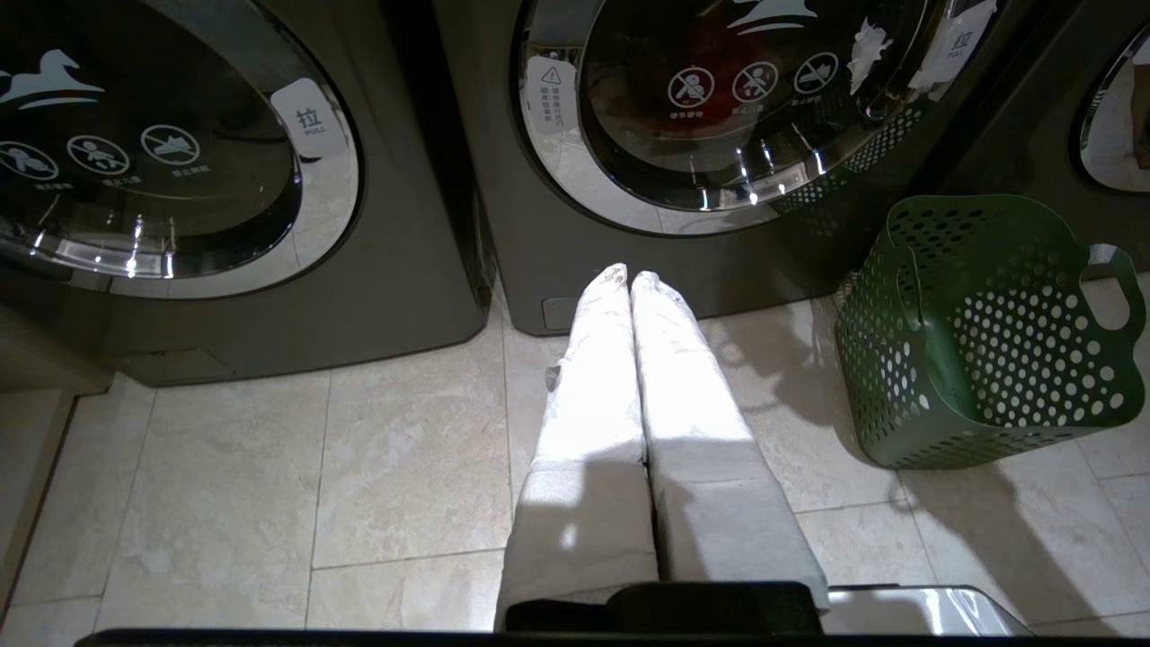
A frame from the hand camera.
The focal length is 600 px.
**Which side of the frame should the arm head for if it wants to avoid the laundry basket at (988, 369): right or left?**
left

**Which side of the image centre is crowded by the laundry basket at (988, 369), right or left?**
right

